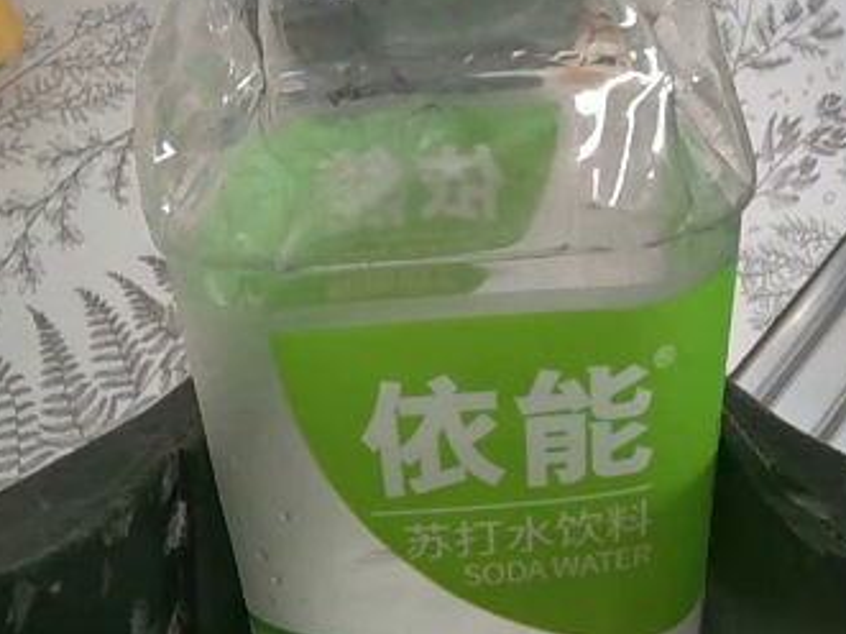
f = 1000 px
(1) i need the depth for the green label at pixel [527, 453]
Give it in m. Leave out the unit.
Solution: 0.09
(2) Along the viewing direction, how far away is the bottle at pixel [448, 177] (m)? Leave out the unit.
Solution: 0.08
(3) The green label at pixel [527, 453] width (m)? Leave out the unit.
Solution: 0.04
(4) Based on this photo, what's the distance between the green label at pixel [527, 453] and the bottle at pixel [448, 177] (m)? Leave out the unit.
Solution: 0.03
